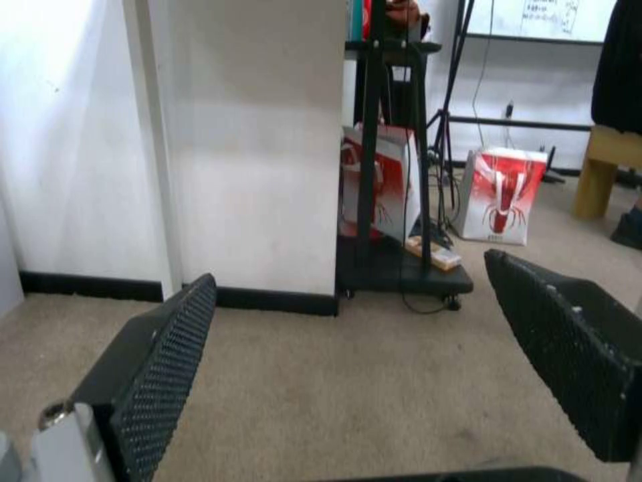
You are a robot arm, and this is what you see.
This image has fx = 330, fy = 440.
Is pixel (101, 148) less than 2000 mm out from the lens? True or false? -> true
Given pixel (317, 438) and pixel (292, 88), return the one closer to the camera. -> Pixel (317, 438), I think.
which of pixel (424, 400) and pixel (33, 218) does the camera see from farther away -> Pixel (33, 218) is further away.
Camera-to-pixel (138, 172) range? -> Maybe 865 mm.
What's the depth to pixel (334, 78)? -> About 780 mm.
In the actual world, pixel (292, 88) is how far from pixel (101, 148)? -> About 520 mm.
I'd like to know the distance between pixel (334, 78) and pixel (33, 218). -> Around 886 mm, point to point.
